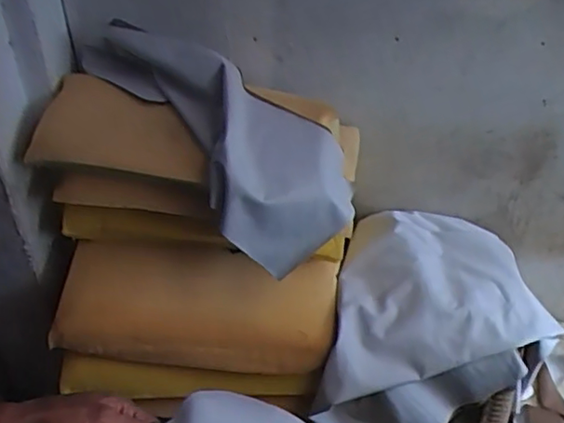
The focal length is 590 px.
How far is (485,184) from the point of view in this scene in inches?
44.59

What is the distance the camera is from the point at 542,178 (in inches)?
44.02

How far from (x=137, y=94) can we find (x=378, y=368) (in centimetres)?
61.4

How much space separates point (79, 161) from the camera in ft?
3.145

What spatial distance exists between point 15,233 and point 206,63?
0.446m

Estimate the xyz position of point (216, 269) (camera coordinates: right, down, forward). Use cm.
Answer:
(-11.7, 10.3, 105.5)

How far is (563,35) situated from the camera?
94.3 cm

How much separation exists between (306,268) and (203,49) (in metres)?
0.416

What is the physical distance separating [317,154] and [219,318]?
0.338 meters

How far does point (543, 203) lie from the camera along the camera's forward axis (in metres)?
1.151

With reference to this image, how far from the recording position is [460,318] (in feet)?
3.321

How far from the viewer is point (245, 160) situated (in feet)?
2.945

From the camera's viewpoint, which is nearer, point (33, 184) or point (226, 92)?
point (226, 92)

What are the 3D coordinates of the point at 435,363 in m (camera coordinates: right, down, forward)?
(0.259, 0.257, 1.005)

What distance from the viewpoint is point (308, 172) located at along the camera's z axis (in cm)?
94.2

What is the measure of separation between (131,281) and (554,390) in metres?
0.853

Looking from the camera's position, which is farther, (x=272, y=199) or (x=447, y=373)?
(x=447, y=373)

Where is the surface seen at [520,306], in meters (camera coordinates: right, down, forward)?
(0.424, 0.168, 1.054)

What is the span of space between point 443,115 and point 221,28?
428mm

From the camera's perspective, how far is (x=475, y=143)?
1082 millimetres
